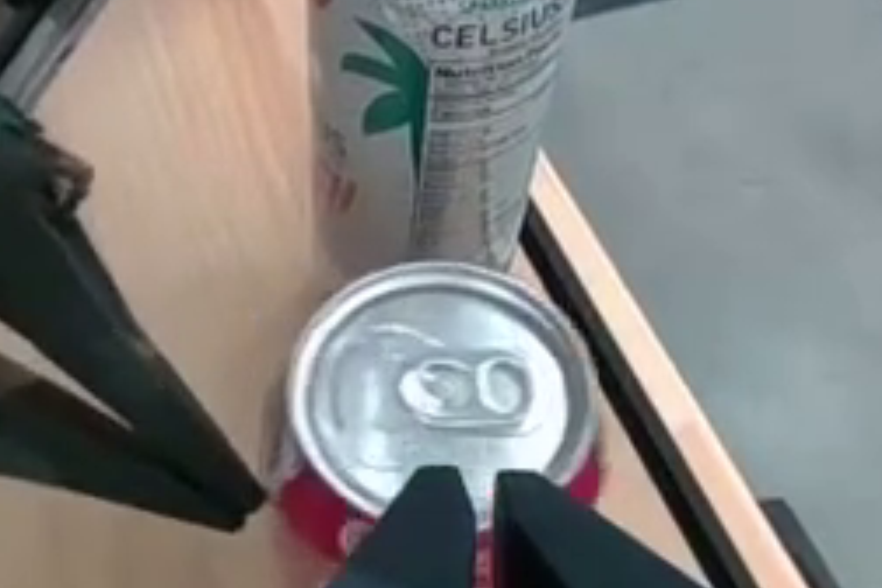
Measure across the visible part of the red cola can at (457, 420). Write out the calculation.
Real size ≈ 5.5 cm
Endpoints: (283, 392), (598, 443)
Size in the image = √((598 − 283)² + (443 − 392)²) = 319 px
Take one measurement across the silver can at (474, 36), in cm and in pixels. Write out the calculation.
Real size ≈ 5.1 cm
Endpoints: (313, 36), (561, 36)
Size in the image = 561 − 313 = 248 px
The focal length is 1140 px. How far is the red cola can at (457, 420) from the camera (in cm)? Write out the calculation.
Depth = focal length × real size / size in the image = 1140 × 5.5 / 319 = 19.7 cm
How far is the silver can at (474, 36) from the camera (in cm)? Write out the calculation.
Depth = focal length × real size / size in the image = 1140 × 5.1 / 248 = 23.4 cm
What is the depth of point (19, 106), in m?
0.207
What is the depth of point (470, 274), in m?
0.213
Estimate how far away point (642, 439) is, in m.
0.353
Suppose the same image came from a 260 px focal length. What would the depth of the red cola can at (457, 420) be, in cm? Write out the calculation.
Depth = focal length × real size / size in the image = 260 × 5.5 / 319 = 4.5 cm
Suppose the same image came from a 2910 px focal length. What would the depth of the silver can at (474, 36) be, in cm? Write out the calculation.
Depth = focal length × real size / size in the image = 2910 × 5.1 / 248 = 59.8 cm
